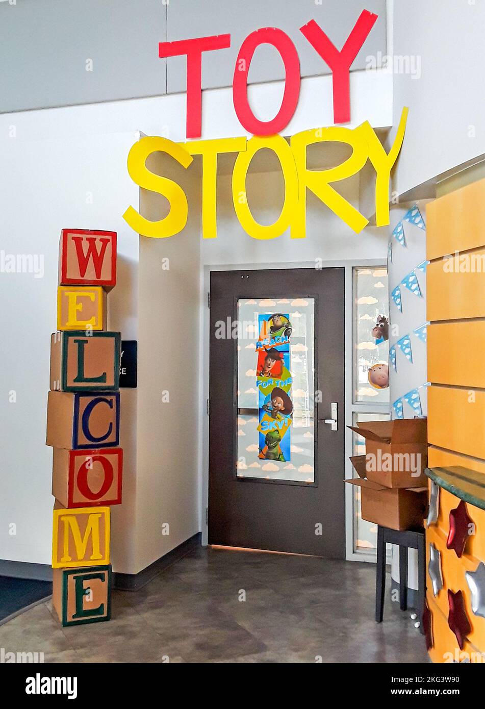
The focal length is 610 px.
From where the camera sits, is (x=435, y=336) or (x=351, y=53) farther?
(x=351, y=53)

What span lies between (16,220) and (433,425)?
274 cm

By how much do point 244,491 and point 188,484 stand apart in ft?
1.29

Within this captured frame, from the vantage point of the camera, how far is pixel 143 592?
3441mm

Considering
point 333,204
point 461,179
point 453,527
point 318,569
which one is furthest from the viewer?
point 318,569

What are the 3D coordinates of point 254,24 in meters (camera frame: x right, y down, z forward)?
(0.07, -1.91, 3.52)

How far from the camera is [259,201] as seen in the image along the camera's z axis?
4352 millimetres

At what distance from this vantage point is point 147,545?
3629 mm

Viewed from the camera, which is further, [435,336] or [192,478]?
[192,478]

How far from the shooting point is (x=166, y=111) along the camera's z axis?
145 inches

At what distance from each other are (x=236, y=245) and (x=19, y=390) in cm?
179

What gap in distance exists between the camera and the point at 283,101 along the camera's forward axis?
3443mm

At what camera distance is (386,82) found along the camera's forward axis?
3354 millimetres

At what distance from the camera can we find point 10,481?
3.74 meters

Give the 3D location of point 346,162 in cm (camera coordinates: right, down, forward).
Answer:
(56, -103, 325)

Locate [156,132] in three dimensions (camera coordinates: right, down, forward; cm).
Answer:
(-52, -135, 369)

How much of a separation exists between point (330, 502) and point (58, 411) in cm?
198

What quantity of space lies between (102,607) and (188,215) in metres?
2.61

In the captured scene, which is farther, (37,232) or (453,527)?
(37,232)

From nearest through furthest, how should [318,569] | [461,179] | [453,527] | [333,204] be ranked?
[453,527] → [461,179] → [333,204] → [318,569]

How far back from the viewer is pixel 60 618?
3.00m

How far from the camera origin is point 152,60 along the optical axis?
370 cm
